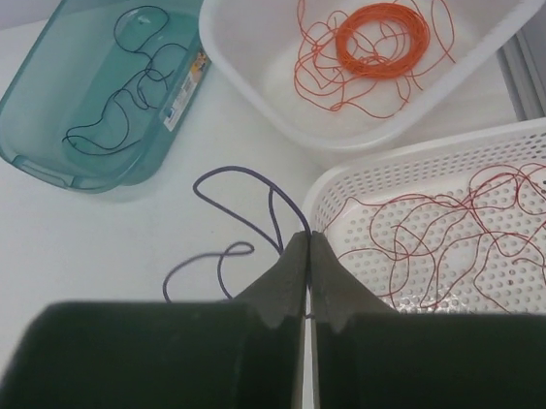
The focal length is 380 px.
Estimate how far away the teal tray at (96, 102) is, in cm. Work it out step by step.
Real span ≈ 24.6 cm
Edges: (42, 32), (189, 105)
Span in the image = sqrt((189 - 42)^2 + (105 - 32)^2) = 164 px
Distance from the camera = focal length * real span / span in the image = 380 * 24.6 / 164 = 57.0 cm
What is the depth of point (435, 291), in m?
0.442
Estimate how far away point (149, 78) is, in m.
0.599
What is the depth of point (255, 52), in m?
0.513
